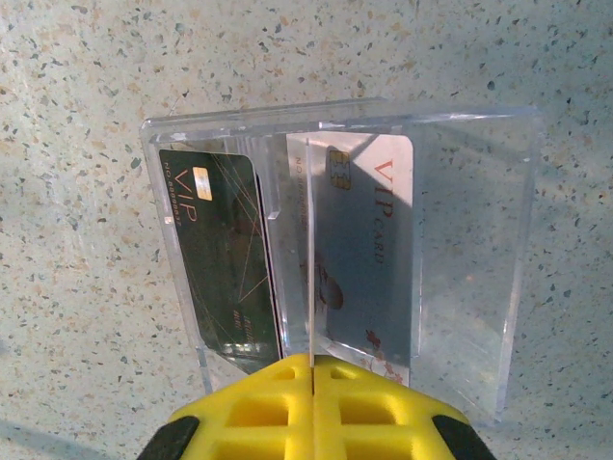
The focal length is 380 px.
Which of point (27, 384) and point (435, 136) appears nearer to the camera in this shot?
point (435, 136)

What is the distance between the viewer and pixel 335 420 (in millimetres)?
61

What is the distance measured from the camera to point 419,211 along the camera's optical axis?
160mm

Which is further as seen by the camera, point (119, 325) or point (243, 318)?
point (119, 325)

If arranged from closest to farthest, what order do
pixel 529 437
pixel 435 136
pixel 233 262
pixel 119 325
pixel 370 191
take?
pixel 370 191
pixel 233 262
pixel 435 136
pixel 119 325
pixel 529 437

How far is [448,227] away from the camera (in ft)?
0.547

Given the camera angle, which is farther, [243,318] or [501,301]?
[501,301]

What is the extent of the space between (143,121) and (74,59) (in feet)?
0.100

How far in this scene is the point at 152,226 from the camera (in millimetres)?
159

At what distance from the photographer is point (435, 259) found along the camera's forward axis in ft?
0.565

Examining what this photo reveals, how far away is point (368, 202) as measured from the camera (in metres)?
0.104

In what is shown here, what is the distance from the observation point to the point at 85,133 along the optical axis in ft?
0.474

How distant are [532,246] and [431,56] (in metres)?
0.098

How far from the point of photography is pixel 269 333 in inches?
5.10

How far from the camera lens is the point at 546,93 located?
14.9 cm

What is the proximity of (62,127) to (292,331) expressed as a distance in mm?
116

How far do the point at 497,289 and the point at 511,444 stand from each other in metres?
0.108

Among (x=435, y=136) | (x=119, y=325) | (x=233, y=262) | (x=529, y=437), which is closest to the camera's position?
(x=233, y=262)

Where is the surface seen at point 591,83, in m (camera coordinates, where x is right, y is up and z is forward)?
(0.113, 0.058, 0.148)

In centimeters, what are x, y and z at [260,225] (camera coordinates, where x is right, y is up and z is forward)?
(-1.4, 0.1, 11.3)

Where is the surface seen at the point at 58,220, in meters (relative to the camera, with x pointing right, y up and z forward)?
(-0.103, 0.004, 0.156)

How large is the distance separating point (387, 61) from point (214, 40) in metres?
0.064

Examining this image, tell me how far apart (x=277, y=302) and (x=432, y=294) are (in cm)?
9.0
